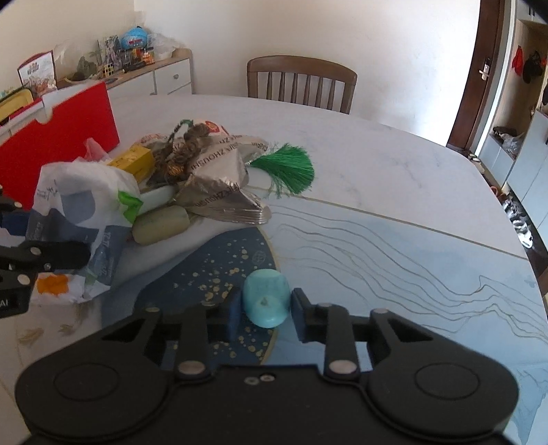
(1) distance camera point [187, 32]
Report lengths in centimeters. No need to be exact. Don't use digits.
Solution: ninety-four centimetres
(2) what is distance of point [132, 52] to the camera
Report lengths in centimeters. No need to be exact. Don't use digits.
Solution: eighty-two centimetres
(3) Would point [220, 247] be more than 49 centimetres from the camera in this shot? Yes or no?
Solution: no
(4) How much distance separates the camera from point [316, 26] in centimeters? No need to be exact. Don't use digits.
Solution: eighty-four centimetres
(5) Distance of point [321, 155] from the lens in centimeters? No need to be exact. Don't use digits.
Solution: thirty-three centimetres
